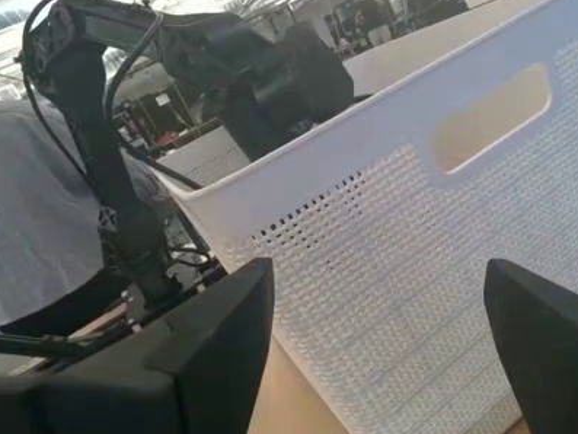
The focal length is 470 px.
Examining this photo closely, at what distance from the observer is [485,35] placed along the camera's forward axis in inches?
8.11

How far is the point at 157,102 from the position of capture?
4.396 m

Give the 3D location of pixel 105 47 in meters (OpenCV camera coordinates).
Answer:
(-0.218, -0.204, 0.586)

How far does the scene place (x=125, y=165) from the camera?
0.677 m

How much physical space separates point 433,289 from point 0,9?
480.7 cm

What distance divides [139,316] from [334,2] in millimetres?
4087

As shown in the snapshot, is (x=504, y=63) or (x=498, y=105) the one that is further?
(x=498, y=105)

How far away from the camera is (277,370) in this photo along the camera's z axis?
45.7cm

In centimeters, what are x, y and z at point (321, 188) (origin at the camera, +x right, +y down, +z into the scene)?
(1.4, -1.2, 19.8)

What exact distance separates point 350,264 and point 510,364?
0.122 metres

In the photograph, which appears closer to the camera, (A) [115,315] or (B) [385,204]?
(B) [385,204]

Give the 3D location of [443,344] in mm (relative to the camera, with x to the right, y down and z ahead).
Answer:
(81, 67, 240)

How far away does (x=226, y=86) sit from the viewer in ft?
1.410

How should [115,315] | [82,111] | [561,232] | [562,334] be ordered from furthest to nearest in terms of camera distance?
[115,315] > [82,111] > [561,232] > [562,334]

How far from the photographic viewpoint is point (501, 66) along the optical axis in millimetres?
213

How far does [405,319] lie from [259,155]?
26.6cm

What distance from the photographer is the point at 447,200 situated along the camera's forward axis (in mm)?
221

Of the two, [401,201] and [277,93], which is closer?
[401,201]

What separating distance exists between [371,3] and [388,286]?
4.166 m

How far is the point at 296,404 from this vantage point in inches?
15.68

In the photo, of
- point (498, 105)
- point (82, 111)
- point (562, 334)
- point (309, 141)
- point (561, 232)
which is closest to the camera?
point (562, 334)

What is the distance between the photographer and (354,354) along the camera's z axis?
225mm

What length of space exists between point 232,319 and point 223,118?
0.399m
